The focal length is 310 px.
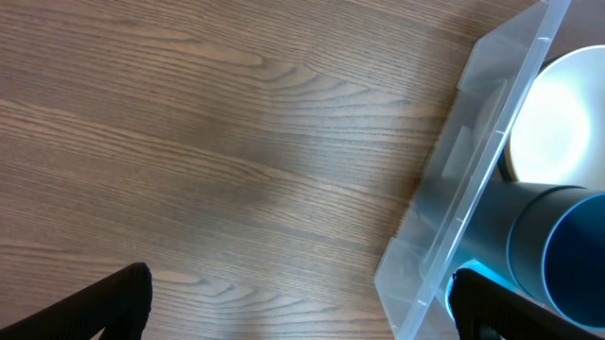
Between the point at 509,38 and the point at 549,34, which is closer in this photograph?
the point at 549,34

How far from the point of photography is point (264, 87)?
36.7cm

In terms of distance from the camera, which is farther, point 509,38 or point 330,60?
point 330,60

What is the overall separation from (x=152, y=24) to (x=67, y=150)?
0.182 m

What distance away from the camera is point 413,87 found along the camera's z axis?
0.377 metres

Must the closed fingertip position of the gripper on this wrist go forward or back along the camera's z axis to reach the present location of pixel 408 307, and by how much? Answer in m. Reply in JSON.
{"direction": "forward", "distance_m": 0.186}

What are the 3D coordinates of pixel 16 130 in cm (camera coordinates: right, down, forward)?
(-33.8, -4.8, 35.7)

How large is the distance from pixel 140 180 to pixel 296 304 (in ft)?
0.837

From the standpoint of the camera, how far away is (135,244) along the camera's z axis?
385 millimetres

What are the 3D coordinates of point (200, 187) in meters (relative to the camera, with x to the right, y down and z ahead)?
(-0.128, 0.020, 0.379)

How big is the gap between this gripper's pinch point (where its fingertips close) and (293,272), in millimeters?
323

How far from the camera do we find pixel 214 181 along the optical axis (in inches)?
14.91

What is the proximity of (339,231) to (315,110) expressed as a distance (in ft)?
0.515

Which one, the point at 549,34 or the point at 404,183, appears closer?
the point at 549,34

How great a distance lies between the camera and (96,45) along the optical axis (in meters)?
0.349

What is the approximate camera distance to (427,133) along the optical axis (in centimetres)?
38.6

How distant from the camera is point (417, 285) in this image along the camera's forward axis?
282 mm

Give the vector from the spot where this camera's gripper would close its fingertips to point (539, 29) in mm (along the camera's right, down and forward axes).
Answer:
(191, -148, 151)

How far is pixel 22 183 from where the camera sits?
1.202ft

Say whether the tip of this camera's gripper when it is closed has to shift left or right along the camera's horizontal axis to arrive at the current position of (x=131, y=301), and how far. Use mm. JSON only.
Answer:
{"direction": "left", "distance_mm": 47}

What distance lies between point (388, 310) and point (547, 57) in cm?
36.6

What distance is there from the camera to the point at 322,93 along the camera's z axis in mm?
371

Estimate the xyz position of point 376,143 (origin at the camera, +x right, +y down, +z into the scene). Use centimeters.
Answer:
(9.0, -3.5, 38.4)

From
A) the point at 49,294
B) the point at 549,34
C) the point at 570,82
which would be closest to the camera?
the point at 549,34

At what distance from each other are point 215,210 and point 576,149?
0.445 meters

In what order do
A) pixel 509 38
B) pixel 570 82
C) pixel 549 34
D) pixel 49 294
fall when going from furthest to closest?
pixel 49 294 > pixel 570 82 > pixel 509 38 > pixel 549 34

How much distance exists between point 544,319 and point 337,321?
1.293ft
